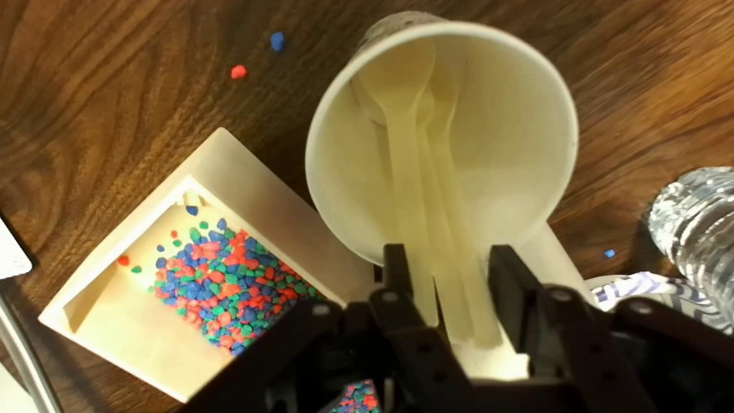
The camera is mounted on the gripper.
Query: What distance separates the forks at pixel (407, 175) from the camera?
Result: approx. 7.1 in
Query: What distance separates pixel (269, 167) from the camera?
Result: approx. 10.9 in
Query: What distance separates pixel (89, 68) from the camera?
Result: approx. 9.6 in
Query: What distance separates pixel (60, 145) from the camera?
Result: approx. 10.5 in
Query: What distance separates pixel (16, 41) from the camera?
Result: approx. 9.3 in
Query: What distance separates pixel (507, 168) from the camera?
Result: approx. 7.3 in
